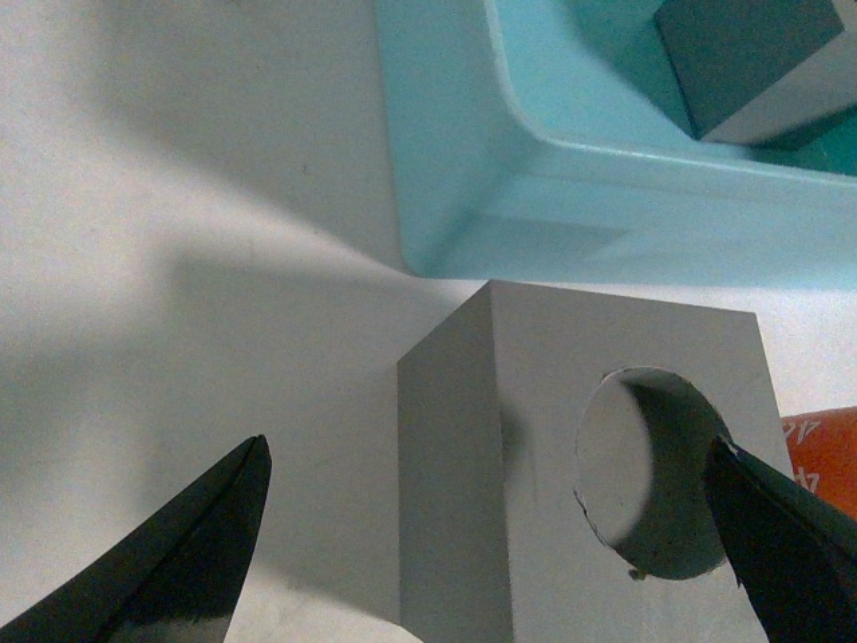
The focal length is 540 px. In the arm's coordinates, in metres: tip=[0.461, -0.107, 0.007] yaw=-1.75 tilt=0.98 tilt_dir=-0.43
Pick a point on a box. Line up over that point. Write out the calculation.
Box: pixel (564, 411)
Where the gripper would land: (356, 493)
Gap right in the image ≈ 0.027 m
Gap up in the image ≈ 0.011 m
Image right, in the arm's axes = (cos(yaw), sin(yaw)) = (cos(-1.75), sin(-1.75)) = (-0.178, -0.984)
Image up, in the arm's axes = (-sin(yaw), cos(yaw)) = (0.984, -0.178)
Move = gap right × image right + gap up × image up = 0.027 × (-0.178, -0.984) + 0.011 × (0.984, -0.178) = (0.006, -0.029) m
New position = tip + move = (0.461, -0.107) + (0.006, -0.029) = (0.467, -0.136) m
Length of the move = √(0.006² + (-0.029)²) = 0.030 m
Lined up before moving (within 0.02 m)? 0.030 ≥ 0.02, so no
